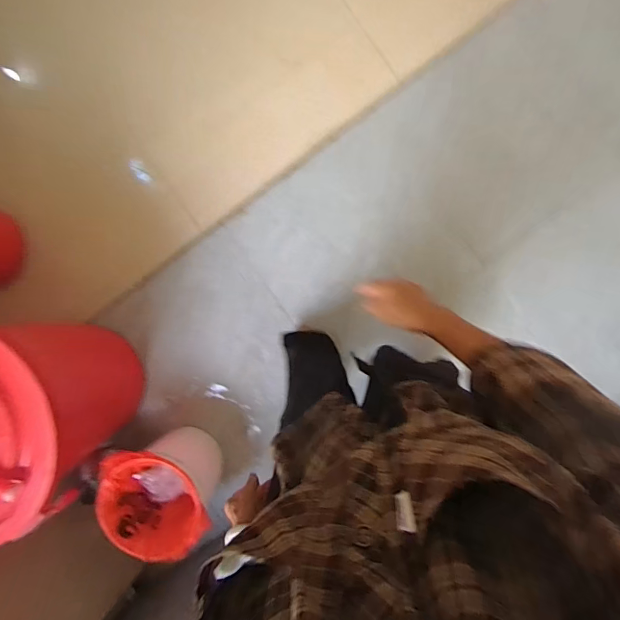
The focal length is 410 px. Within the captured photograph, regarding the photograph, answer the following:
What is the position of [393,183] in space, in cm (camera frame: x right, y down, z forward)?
(25.3, -38.2, 123.1)

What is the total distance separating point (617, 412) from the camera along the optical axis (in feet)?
1.00

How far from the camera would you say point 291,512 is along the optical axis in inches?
12.03

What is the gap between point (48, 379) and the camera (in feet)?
3.40

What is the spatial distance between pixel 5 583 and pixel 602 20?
247.4cm

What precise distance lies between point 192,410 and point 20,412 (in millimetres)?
573

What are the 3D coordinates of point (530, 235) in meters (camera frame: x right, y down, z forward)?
(0.658, -0.222, 1.221)

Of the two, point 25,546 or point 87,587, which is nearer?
point 25,546

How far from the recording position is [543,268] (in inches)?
47.93

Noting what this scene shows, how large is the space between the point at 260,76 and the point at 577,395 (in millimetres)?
1382

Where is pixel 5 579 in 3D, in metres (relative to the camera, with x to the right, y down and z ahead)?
(-0.916, 0.813, 1.229)

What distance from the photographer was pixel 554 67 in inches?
48.73

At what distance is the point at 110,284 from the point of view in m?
1.38

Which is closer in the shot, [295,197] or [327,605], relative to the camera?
[327,605]

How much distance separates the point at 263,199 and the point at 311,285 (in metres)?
0.32

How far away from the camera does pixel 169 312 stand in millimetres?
1315

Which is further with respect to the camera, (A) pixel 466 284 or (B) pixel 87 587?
(B) pixel 87 587

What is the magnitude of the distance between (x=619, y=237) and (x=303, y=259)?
0.99m

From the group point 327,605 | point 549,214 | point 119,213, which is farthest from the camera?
point 119,213

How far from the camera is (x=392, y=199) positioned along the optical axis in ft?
4.04

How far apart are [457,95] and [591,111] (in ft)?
1.35

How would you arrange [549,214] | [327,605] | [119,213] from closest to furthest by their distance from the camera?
1. [327,605]
2. [549,214]
3. [119,213]

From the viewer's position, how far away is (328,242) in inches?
50.20
